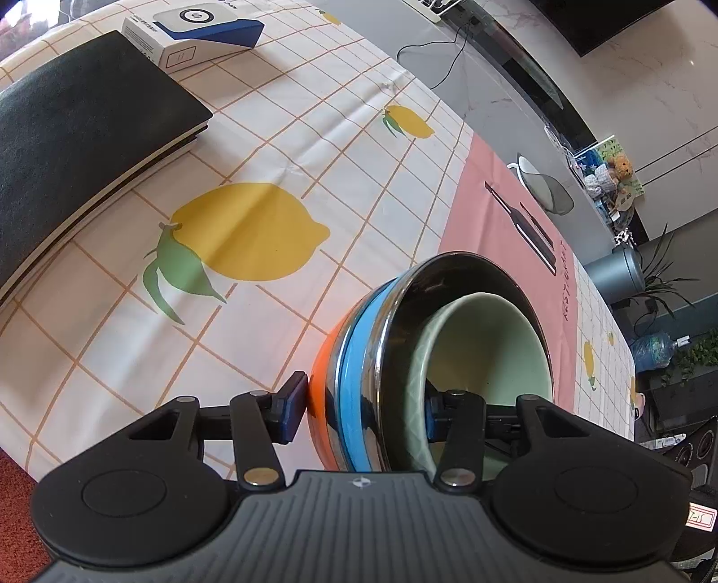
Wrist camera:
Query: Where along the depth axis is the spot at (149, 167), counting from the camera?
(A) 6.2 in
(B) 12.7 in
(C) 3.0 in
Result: A
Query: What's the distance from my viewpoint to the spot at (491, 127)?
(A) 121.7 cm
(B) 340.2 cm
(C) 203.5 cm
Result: A
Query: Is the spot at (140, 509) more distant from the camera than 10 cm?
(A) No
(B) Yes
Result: A
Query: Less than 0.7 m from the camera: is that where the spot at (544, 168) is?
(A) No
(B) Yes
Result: A
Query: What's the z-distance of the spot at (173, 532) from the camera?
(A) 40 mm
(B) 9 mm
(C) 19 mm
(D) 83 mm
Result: A
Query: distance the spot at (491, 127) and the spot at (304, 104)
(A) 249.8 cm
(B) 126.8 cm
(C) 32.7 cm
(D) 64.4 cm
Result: B
